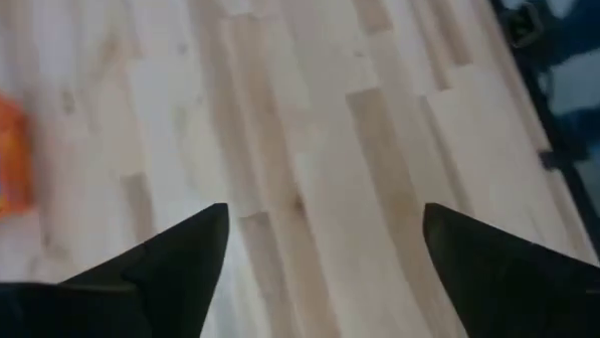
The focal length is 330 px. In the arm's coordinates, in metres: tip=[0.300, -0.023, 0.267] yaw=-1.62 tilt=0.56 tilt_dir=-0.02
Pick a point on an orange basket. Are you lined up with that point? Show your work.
Orange basket: pixel (0, 115)
Where the gripper would land: (312, 227)
Error right in the image ≈ -0.344 m
Error up in the image ≈ 0.120 m
Image right, in the arm's axes = (cos(yaw), sin(yaw)) = (cos(-1.62), sin(-1.62)) = (-0.049, -0.999)
Image up, in the arm's axes = (-sin(yaw), cos(yaw)) = (0.999, -0.049)
Move = error right * image right + error up * image up = -0.344 * (-0.049, -0.999) + 0.120 * (0.999, -0.049) = (0.137, 0.338) m
New position = tip + move = (0.300, -0.023) + (0.137, 0.338) = (0.437, 0.315) m
Length of the move = sqrt(0.137^2 + 0.338^2) = 0.365 m
Lined up (within 0.02 m)? 0.365 >= 0.02, so no
